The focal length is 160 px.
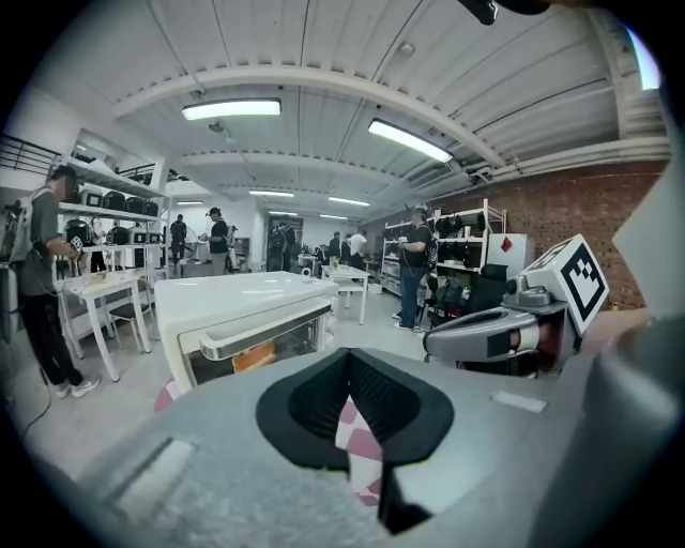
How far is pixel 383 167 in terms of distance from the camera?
2.974m

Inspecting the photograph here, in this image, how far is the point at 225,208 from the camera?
3.983 metres

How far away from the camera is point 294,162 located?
275.0 cm

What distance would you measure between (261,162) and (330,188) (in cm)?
201.2

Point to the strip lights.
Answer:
[231, 108]

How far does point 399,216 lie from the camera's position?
432.7 centimetres

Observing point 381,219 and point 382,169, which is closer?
point 382,169

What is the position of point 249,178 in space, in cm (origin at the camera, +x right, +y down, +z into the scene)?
(-237.8, -227.4, 340.2)

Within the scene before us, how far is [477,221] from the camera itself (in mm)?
1860

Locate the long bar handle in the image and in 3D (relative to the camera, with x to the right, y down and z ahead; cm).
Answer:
[241,334], at (-15.1, 9.6, 20.3)

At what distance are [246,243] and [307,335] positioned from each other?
4.857 m

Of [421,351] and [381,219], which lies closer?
[421,351]

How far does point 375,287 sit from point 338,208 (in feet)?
8.782

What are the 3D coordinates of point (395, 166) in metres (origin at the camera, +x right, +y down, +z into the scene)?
(1.013, -2.062, 2.860)

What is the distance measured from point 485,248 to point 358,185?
3208 mm

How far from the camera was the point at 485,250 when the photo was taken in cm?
181.0

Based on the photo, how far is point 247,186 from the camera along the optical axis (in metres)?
3.860

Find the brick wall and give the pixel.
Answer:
[556, 197]

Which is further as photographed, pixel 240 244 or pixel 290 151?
pixel 240 244

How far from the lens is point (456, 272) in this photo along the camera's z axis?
2.310 metres
